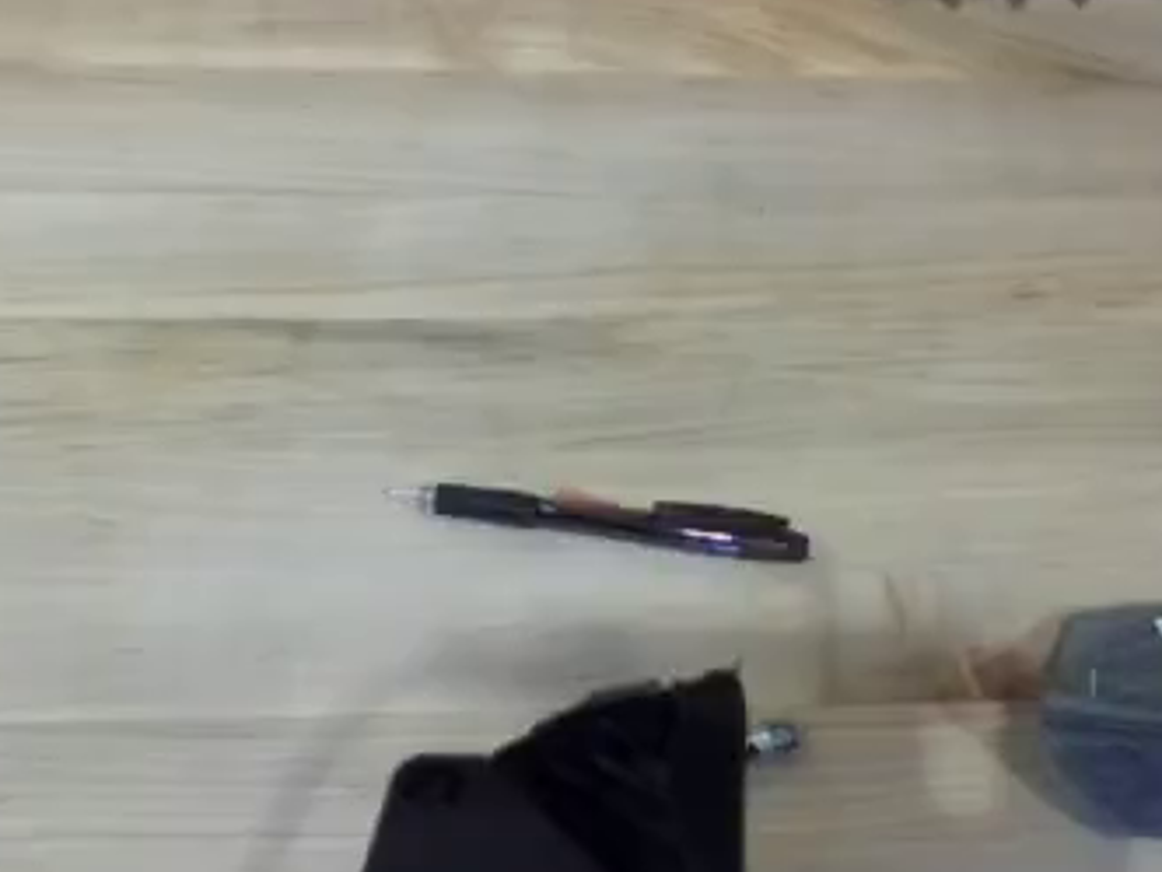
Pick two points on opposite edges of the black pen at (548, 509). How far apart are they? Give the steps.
Physical size ≈ 14.4 cm
Edge pixels: (390, 490), (807, 542)
Size in pixels = √((807 − 390)² + (542 − 490)²) = 420 px
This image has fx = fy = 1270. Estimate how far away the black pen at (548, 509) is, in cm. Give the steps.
Distance = focal length × physical size / size in pixels = 1270 × 14.4 / 420 = 43.5 cm
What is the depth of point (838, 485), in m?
0.45
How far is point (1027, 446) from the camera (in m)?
0.45
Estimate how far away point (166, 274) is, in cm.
44.0
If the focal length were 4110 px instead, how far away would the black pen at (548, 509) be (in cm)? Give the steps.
Distance = focal length × physical size / size in pixels = 4110 × 14.4 / 420 = 140.9 cm
